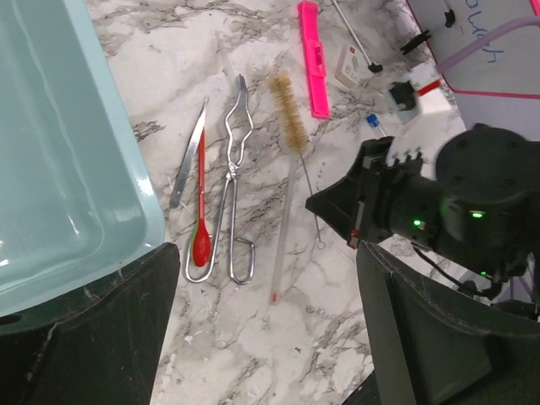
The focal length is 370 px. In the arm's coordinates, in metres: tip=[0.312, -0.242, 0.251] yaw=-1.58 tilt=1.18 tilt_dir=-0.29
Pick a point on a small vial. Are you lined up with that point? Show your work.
Small vial: at (373, 122)
Where the gripper would land if lowered straight down: (134, 273)
Error right in the image ≈ 0.312 m
Error up in the image ≈ 0.225 m
Image right, in the arm's axes = (cos(yaw), sin(yaw)) = (cos(-1.58), sin(-1.58)) = (-0.009, -1.000)
Image up, in the arm's axes = (-sin(yaw), cos(yaw)) = (1.000, -0.009)
Move = error right · image right + error up · image up = 0.312 · (-0.009, -1.000) + 0.225 · (1.000, -0.009) = (0.222, -0.314) m
Target = tip + move = (0.312, -0.242) + (0.222, -0.314) = (0.534, -0.556) m
Length of the move = √(0.222² + (-0.314)²) = 0.385 m
Lined up (within 0.02 m)? 0.385 ≥ 0.02, so no
